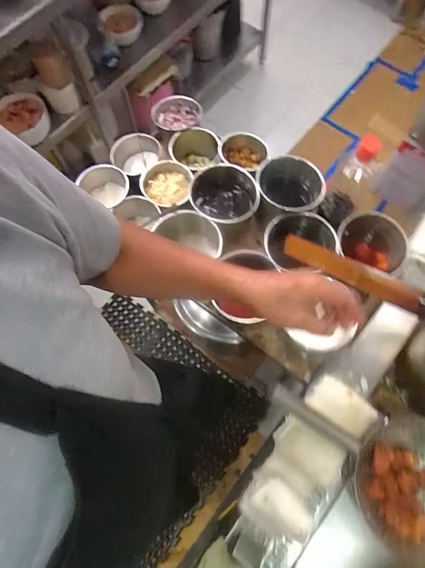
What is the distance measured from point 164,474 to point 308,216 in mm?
1083

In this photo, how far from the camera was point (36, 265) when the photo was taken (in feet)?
0.70

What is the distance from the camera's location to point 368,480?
544mm

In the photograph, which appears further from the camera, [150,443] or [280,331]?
[150,443]

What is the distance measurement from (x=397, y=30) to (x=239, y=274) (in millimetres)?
2394

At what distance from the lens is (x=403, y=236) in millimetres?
691

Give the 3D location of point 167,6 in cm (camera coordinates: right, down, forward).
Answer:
(-15.8, -98.5, 130.7)

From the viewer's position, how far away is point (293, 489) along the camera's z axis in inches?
19.41

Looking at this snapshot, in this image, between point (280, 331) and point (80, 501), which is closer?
point (280, 331)

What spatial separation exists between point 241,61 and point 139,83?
0.73m

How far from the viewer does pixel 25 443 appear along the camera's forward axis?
18.3 cm

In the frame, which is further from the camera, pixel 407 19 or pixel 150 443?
pixel 407 19

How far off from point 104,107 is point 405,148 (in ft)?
3.81

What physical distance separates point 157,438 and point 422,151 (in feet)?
5.09

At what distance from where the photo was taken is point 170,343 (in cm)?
135.8

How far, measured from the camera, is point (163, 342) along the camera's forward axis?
136.6cm

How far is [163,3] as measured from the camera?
1336mm

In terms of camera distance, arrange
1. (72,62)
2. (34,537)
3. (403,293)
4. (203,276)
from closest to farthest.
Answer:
(34,537), (203,276), (403,293), (72,62)

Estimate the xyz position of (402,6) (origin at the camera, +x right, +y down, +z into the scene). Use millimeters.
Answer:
(1009, -1445, 1849)

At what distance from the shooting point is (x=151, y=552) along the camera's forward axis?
1.04 meters

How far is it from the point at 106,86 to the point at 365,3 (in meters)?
1.69

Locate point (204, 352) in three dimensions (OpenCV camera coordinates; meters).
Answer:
(-0.033, 0.293, 1.317)

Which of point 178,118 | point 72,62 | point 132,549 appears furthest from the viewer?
point 72,62
